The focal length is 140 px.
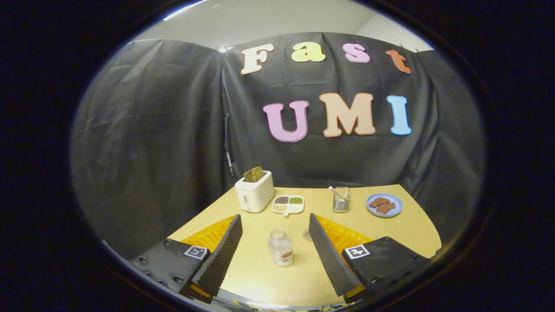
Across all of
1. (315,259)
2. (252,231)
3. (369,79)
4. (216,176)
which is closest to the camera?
(315,259)

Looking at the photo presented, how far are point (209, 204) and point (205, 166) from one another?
324 mm

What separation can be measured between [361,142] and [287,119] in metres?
0.503

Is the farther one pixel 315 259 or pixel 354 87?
pixel 354 87

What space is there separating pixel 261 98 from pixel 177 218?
1087 mm

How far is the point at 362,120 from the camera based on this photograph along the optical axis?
2.435ft

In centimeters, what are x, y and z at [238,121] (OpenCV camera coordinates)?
(-31.0, -33.6, 95.7)

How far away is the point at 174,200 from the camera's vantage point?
66.2 centimetres

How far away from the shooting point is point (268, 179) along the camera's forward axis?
0.688 m

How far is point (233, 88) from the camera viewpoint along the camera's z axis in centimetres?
91.4

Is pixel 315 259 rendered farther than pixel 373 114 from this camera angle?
No

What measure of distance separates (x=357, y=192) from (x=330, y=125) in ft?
1.591

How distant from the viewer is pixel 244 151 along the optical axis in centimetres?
100.3

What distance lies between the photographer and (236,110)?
94.4 centimetres

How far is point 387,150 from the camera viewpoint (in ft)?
2.420

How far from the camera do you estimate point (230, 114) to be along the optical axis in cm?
95.1

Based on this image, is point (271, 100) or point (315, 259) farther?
point (271, 100)

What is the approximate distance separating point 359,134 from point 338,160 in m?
0.237

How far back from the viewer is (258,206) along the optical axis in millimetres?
617

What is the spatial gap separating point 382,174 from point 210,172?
1197mm

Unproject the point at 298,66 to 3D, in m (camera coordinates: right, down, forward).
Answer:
(0.117, -0.742, 0.748)

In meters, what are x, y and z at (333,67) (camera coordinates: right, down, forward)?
(0.344, -0.707, 0.687)

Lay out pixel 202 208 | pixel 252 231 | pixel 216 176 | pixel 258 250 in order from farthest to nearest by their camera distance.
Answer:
1. pixel 216 176
2. pixel 202 208
3. pixel 252 231
4. pixel 258 250
